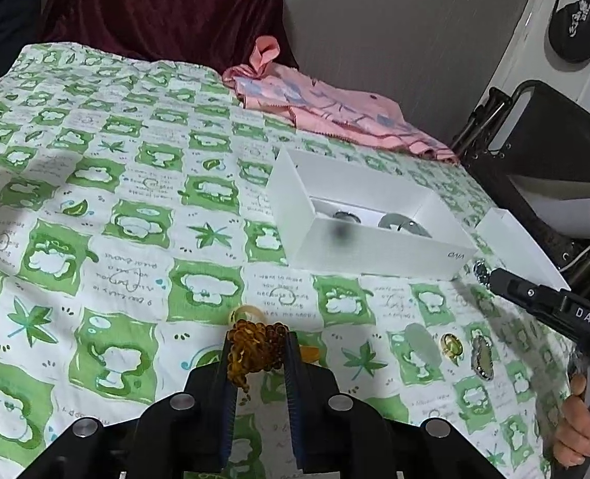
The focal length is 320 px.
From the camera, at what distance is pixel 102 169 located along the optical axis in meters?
0.219

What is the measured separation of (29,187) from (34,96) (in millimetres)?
226

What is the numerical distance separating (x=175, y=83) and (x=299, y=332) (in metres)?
0.414

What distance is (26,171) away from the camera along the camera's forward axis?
0.184 metres

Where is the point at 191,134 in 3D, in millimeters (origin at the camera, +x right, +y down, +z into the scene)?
(-107, -113, 313)

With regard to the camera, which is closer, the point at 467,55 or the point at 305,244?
the point at 305,244

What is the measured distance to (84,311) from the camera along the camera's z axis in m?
0.132

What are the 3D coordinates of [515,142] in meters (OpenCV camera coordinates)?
(0.679, -0.306, 0.775)

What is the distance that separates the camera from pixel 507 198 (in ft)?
2.280

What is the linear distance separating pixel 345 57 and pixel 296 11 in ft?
0.606

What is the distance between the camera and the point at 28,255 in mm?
136

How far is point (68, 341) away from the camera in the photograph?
0.117 metres

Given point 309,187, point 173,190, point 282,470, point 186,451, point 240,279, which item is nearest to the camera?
point 186,451

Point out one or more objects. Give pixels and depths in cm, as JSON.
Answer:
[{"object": "green-checked counter", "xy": [137, 241], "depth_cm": 17.8}]

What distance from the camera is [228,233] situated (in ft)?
0.723

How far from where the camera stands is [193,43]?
49.5 cm

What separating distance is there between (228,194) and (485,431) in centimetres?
27.3

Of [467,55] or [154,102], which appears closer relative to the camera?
[154,102]
